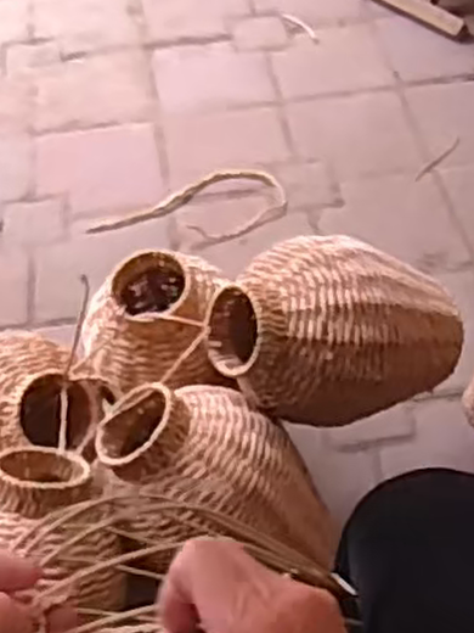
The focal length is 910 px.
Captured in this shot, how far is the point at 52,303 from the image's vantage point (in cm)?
127.0

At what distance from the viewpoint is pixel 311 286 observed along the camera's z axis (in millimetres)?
804

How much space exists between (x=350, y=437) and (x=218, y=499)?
1.154ft

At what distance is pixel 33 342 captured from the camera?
0.911 metres

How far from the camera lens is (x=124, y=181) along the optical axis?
4.602 ft

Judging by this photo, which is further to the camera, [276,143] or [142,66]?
[142,66]

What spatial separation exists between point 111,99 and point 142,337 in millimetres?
767

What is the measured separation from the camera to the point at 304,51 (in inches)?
63.53

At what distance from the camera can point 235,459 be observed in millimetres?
780

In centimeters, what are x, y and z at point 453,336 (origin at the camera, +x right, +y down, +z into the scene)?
(21.8, 2.0, 90.7)

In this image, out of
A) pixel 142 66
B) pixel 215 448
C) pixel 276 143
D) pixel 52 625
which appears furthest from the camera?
pixel 142 66

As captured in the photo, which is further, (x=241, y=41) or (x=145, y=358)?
(x=241, y=41)

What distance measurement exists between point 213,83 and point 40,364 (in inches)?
32.72

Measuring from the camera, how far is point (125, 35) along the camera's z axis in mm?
1703

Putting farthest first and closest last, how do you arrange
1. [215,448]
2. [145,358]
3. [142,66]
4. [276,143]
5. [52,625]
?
[142,66] > [276,143] > [145,358] > [215,448] > [52,625]

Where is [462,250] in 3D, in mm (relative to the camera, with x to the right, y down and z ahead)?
(320, -94, 1282)

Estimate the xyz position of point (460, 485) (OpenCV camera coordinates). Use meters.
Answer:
(0.127, 0.095, 0.513)

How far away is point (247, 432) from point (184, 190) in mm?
666

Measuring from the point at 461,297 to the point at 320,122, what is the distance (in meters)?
0.411

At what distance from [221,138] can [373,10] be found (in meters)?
0.498

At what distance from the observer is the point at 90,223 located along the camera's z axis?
4.431ft

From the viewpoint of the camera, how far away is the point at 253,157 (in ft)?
4.695

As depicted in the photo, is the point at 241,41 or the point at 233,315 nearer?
the point at 233,315
